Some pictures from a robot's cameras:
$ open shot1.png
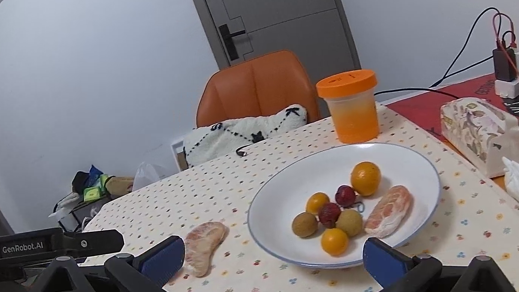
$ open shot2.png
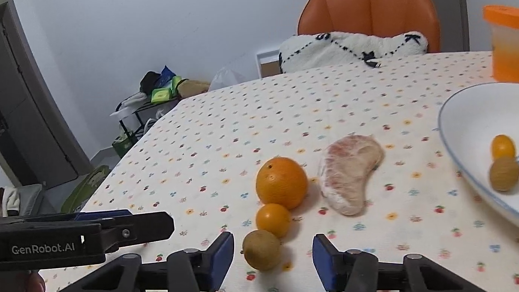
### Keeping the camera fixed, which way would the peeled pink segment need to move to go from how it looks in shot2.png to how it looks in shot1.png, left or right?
left

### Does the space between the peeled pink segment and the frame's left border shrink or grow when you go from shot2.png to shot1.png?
shrink

